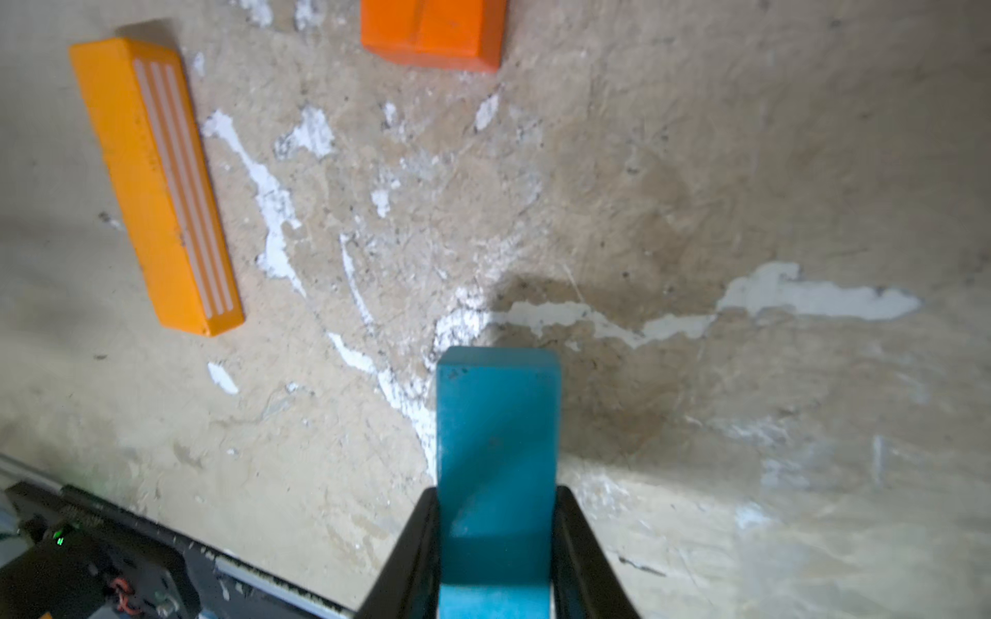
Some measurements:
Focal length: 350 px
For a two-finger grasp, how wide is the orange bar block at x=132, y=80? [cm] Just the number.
3.1

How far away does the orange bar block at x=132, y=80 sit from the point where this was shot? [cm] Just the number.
10.0

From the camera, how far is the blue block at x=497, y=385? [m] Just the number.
0.081

